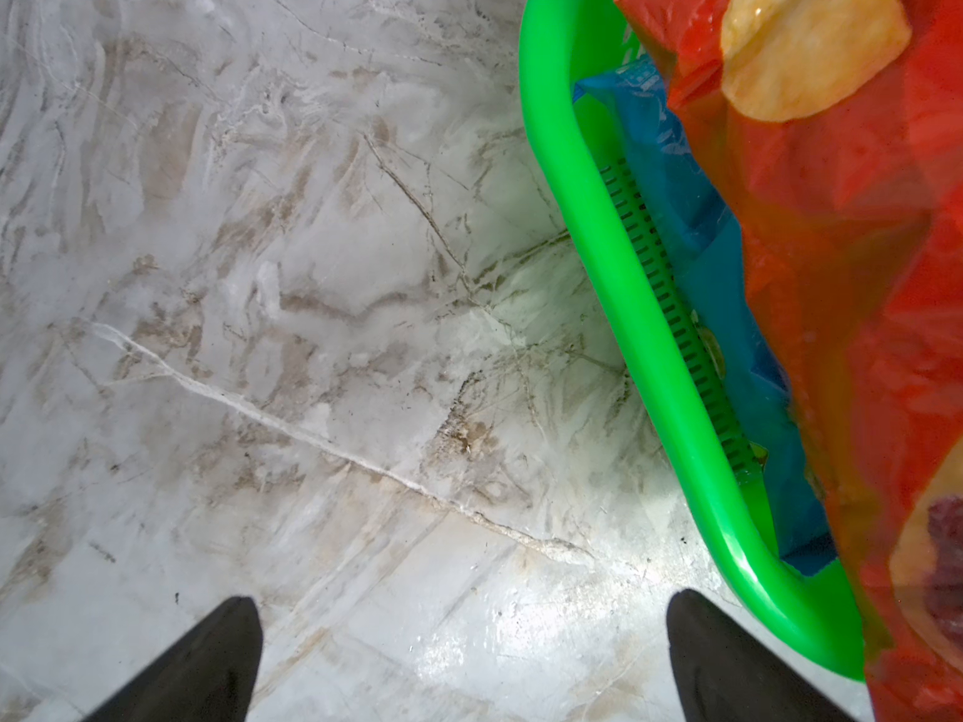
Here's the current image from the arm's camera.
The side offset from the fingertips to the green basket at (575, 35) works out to 4.0 cm right.
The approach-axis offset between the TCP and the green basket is 12.1 cm.
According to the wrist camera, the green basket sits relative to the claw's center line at 12.0 cm up.
